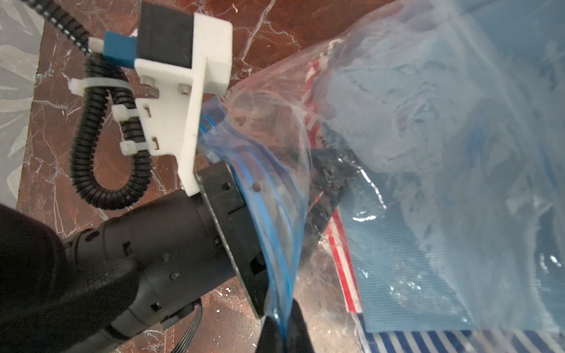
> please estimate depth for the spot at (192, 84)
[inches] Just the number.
4.7
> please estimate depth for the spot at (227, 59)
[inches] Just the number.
4.8
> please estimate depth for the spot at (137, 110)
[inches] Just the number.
4.8
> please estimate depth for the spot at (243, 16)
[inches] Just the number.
9.8
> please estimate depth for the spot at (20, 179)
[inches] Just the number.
15.9
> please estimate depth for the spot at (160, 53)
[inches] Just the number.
4.4
